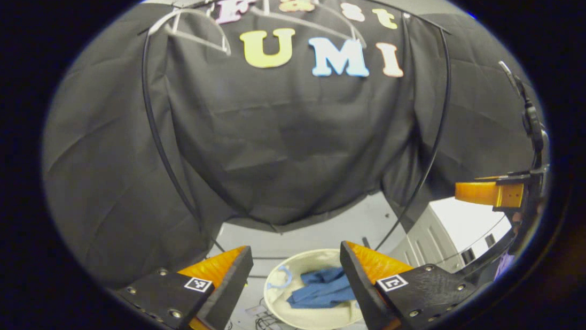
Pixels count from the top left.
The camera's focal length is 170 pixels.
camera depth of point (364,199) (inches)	55.9
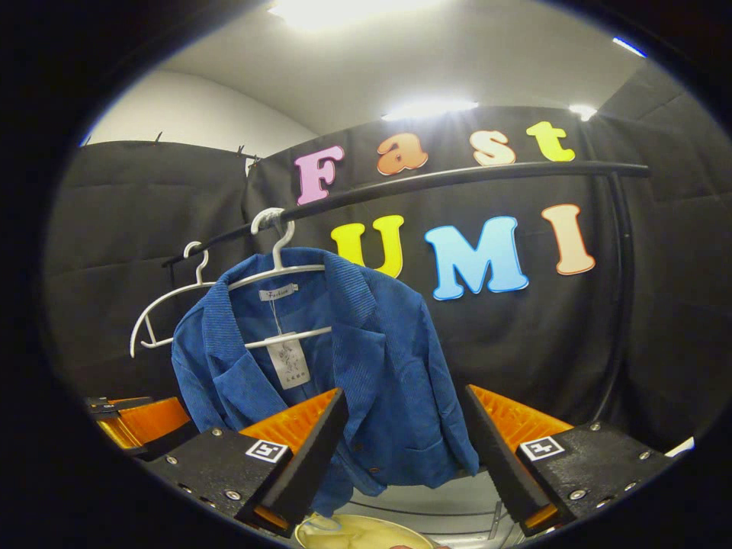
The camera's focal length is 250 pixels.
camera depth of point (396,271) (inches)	40.1
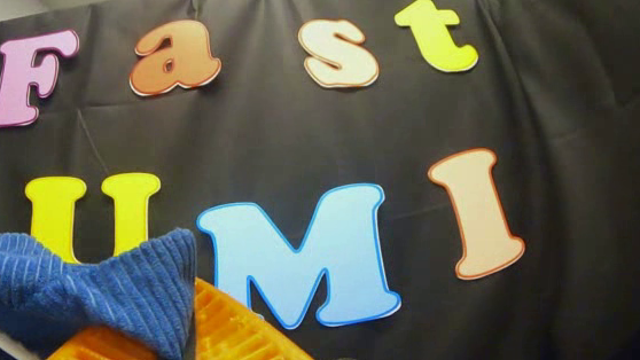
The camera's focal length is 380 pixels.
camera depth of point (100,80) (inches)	30.5
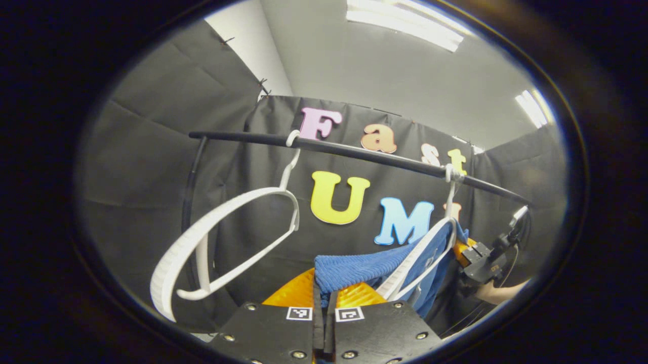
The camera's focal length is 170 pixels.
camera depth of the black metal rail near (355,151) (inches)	8.4
